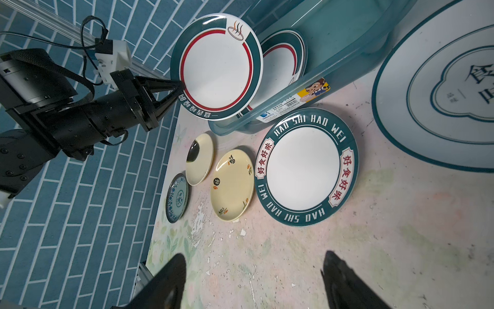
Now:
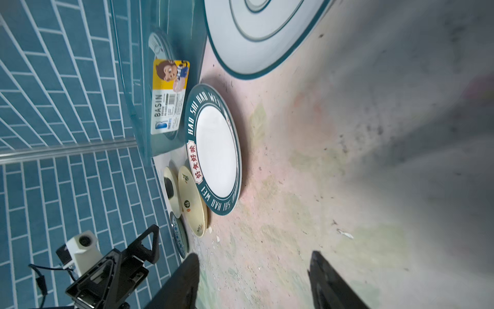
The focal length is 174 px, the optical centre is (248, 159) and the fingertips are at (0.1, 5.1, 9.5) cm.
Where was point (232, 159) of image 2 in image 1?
[326, 188]
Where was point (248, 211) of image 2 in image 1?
[312, 235]
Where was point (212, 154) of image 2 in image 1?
[292, 167]
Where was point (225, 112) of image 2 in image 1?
[348, 151]
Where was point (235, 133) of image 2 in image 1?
[356, 175]
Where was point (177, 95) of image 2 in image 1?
[297, 102]
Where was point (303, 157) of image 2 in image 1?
[418, 235]
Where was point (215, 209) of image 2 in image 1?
[272, 212]
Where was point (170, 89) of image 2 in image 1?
[300, 97]
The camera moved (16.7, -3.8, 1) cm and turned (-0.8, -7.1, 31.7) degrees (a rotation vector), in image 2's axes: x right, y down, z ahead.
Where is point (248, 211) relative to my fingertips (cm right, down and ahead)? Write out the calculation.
In image 1: (312, 235)
Lens distortion: small
Corrected for the turn = (312, 235) rotated by (0.8, 7.1, -31.7) degrees = (369, 184)
Disparity in x = 369 - 248 = 121 px
Pixels from centre = 369 - 248 = 121 px
Depth = (focal length * move right - pixels from centre * move ahead) / disparity = (174 * 16.7 - 121 * 1) / 121 = (2905.8 - 121) / 121 = 2784.8 / 121 = 23.0 cm
Right of the camera ~ 0.0 cm
Down from the camera ~ 6.4 cm
Offset = (right, down, depth) - fingertips = (0.0, 6.4, 23.0) - (0.1, 5.1, 9.5) = (-0.1, 1.3, 13.5) cm
Between the fingers? no
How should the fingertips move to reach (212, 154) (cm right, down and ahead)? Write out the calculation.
In image 1: (292, 167)
Lens distortion: small
Corrected for the turn = (292, 167) rotated by (0.8, 7.1, -31.7) degrees = (312, 134)
Disparity in x = 312 - 212 = 100 px
Pixels from centre = 312 - 248 = 64 px
Depth = (focal length * move right - pixels from centre * move ahead) / disparity = (174 * 16.7 - 64 * 1) / 100 = (2905.8 - 64) / 100 = 2841.8 / 100 = 28.4 cm
Right of the camera ~ -6.0 cm
Down from the camera ~ -0.7 cm
Offset = (right, down, depth) - fingertips = (-6.0, -0.7, 28.4) - (0.1, 5.1, 9.5) = (-6.1, -5.8, 18.9) cm
Between the fingers? no
